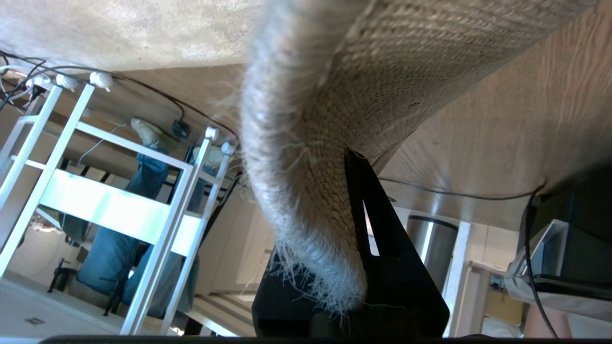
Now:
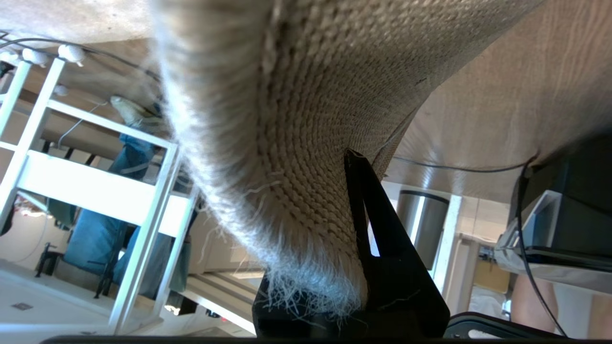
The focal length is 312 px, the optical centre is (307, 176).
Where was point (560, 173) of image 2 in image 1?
[566, 203]
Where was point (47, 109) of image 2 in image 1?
[75, 130]
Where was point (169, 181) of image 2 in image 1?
[183, 200]
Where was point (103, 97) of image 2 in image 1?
[124, 119]
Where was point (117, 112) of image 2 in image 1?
[136, 134]
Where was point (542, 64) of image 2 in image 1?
[543, 100]
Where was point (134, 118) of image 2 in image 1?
[152, 139]
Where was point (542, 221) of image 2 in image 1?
[551, 250]
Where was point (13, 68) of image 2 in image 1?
[45, 91]
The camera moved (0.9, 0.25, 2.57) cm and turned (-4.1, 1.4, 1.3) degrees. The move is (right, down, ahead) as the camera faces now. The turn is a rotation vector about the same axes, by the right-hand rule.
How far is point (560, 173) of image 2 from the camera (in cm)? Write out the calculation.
In image 1: (566, 203)
Lens distortion: small
With the camera's turn undone = (566, 203) rotated by (4.1, -1.4, -1.3) degrees = (553, 175)
Disparity in x = 553 - 560 = -7 px, too small to triangulate
Depth ≈ 54.2 cm
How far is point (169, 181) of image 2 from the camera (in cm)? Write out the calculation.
In image 1: (183, 200)
Lens distortion: small
With the camera's turn undone = (183, 200) rotated by (4.1, -1.4, -1.3) degrees = (175, 181)
Disparity in x = 175 - 169 = 6 px, too small to triangulate
Depth ≈ 96.4 cm
